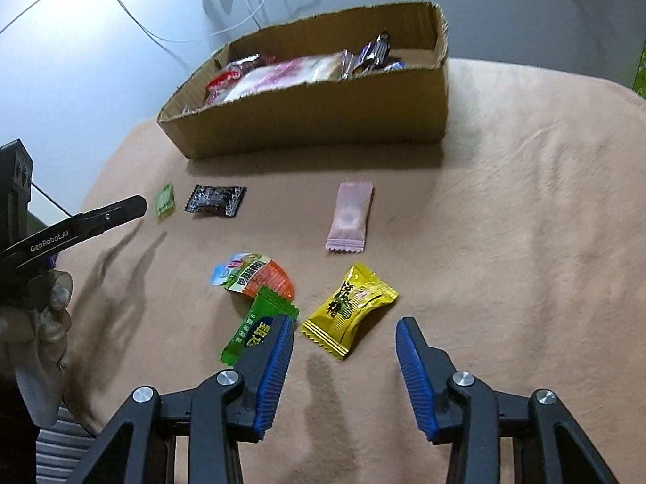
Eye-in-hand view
Pushing the green candy packet at pixel (166, 198) leftward: does that bring it nearer the image centre? Return JSON.
Answer:
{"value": "no"}
With the gripper at the image centre, which of its sides is more likely to bump the black packet at pixel (216, 200), left or right? Return JSON.
Answer:
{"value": "left"}
Rotating the picture 90 degrees counterclockwise, which would sit farther right, the yellow candy packet at pixel (349, 310) or the pink packet at pixel (351, 223)? Return JSON.
Answer:
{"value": "the yellow candy packet"}
Which way would a fan aimed from the pink packet at pixel (351, 223) at the green candy packet at pixel (166, 198) push the air, right or left as seen by the camera? Return JSON.
Answer:
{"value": "left"}
